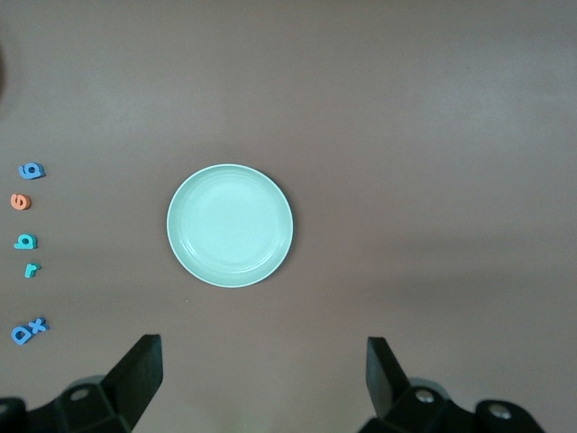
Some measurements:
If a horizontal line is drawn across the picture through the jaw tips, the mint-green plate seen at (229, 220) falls above it.
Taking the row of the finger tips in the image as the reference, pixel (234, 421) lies below it.
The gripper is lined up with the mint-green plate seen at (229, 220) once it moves 9 cm left and 1 cm up.
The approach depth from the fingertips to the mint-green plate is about 41 cm.
